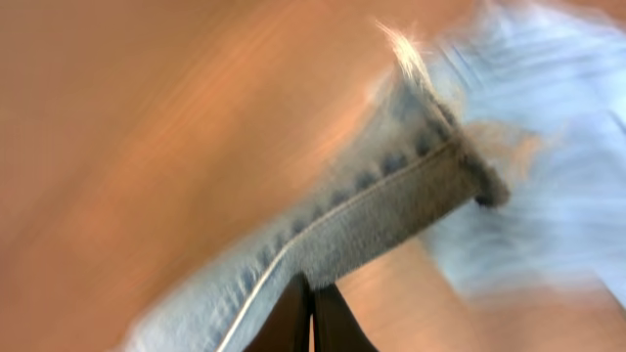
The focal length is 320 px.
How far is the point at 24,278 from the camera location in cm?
43.9

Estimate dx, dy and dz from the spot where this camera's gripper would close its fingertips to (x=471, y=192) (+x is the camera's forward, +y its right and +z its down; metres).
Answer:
(0.137, 0.119, -0.022)

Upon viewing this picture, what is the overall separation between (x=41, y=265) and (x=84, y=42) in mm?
301

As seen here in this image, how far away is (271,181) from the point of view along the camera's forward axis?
29.5cm

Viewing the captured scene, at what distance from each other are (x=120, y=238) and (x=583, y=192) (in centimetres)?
43.5

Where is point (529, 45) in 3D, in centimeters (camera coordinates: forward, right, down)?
(21.1, 14.8, -8.7)

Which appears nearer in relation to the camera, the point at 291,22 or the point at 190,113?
the point at 291,22

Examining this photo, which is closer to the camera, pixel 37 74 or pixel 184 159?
pixel 184 159

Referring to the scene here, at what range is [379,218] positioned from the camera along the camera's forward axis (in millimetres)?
261

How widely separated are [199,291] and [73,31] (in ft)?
1.147

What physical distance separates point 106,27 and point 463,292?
0.457 metres

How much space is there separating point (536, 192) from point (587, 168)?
0.030 metres

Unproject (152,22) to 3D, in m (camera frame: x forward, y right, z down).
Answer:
(0.338, -0.170, -0.163)

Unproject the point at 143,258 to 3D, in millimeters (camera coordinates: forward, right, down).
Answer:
(358, -189, 95)

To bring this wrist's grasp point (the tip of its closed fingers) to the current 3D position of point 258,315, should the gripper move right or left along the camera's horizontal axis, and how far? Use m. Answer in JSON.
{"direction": "left", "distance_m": 0.050}

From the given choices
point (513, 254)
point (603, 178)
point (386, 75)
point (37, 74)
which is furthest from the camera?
point (37, 74)

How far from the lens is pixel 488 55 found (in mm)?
224

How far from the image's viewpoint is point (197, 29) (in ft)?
1.039

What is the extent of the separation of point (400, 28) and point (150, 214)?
31.3 cm

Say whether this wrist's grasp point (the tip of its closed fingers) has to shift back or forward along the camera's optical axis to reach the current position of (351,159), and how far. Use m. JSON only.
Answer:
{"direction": "forward", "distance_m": 0.172}

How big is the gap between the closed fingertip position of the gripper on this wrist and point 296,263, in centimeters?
20.3

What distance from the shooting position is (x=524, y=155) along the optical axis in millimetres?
213

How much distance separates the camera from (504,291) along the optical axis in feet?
0.753

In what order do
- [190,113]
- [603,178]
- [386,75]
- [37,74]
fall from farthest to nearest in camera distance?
[37,74]
[190,113]
[386,75]
[603,178]

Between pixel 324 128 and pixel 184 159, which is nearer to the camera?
pixel 324 128

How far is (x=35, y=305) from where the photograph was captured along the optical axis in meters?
0.433

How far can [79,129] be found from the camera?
384 mm
